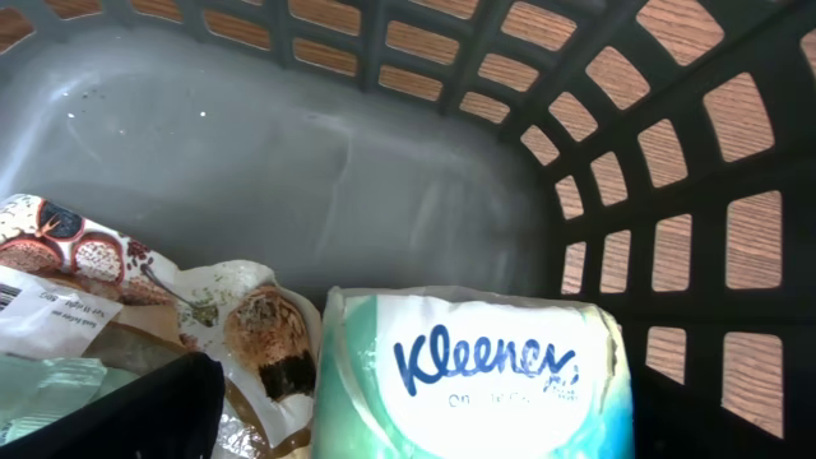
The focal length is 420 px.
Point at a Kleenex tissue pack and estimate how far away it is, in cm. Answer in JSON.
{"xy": [468, 374], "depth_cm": 6.3}
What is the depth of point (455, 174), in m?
0.191
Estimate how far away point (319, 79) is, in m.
0.178
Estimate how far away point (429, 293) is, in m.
0.069
